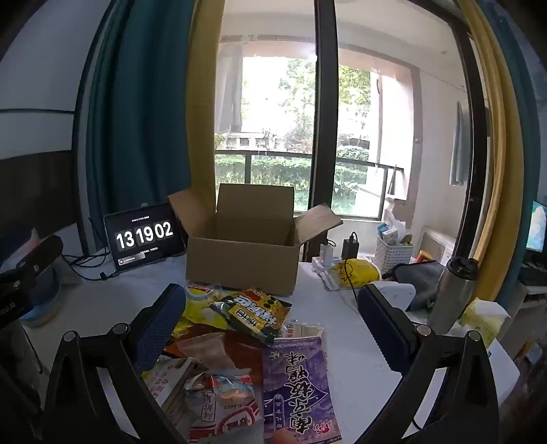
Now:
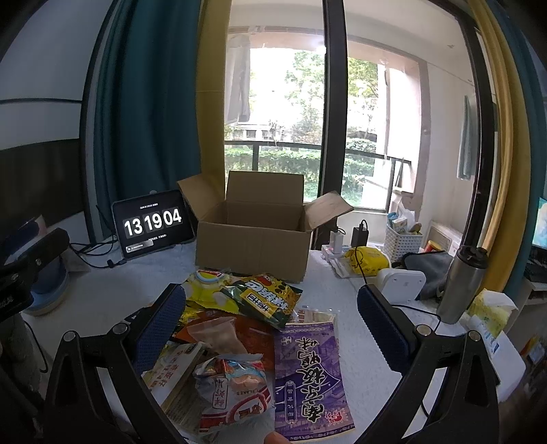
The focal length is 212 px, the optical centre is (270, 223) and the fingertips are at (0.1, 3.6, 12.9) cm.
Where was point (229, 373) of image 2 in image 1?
[217, 388]
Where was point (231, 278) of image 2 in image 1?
[220, 293]
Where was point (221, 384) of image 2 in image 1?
[209, 398]
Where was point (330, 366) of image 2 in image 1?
[317, 380]
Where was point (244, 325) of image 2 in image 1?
[233, 341]
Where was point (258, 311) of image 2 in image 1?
[246, 326]
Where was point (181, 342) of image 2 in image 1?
[172, 356]
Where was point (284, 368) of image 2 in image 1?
[272, 381]
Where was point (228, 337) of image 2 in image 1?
[217, 353]
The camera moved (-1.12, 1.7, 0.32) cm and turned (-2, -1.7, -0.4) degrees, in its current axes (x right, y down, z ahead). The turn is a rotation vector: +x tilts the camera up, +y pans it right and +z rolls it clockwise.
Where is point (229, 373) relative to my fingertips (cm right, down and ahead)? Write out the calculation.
Same point in image 1: (217, 388)
Lens distortion: too large to triangulate
Depth ≈ 17.9 cm
Right of the camera ≈ -4.3 cm
Down from the camera ≈ 15.9 cm
From the fingertips = (right, down, depth) - fingertips = (-4.3, 15.9, 17.9) - (0.1, 3.6, 12.9) = (-4.4, 12.3, 5.0) cm
If I closed now, would that point be between the fingertips? no
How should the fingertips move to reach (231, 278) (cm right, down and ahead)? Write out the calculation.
Same point in image 1: (220, 293)
Lens distortion: small
With the camera's turn undone = (220, 293) rotated by (2, 1.7, 0.4) degrees = (227, 284)
Shift in y = 284 - 278 = 6 px, too small to triangulate
Depth ≈ 36.8 cm
Right of the camera ≈ -7.0 cm
Down from the camera ≈ 9.9 cm
From the fingertips = (right, down, depth) - fingertips = (-7.0, 9.9, 36.8) - (0.1, 3.6, 12.9) = (-7.1, 6.3, 23.9) cm
If I closed now, would that point be between the fingertips? no
